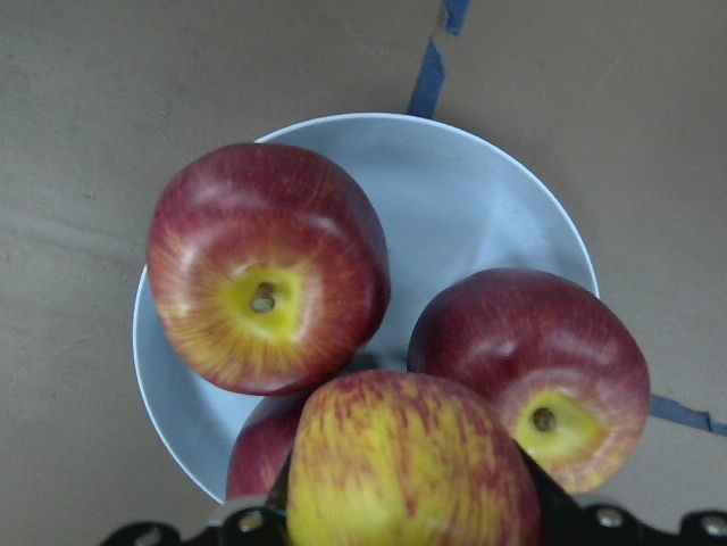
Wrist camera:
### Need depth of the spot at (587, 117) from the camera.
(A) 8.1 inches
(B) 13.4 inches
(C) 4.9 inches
A

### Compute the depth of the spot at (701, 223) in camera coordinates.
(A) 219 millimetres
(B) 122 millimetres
A

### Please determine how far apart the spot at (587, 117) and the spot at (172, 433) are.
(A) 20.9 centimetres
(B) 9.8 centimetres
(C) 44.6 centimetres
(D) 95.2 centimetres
A

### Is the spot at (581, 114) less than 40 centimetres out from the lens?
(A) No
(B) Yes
B

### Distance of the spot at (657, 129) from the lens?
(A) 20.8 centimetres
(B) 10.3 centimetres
A

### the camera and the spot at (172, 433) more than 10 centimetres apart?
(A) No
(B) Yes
B

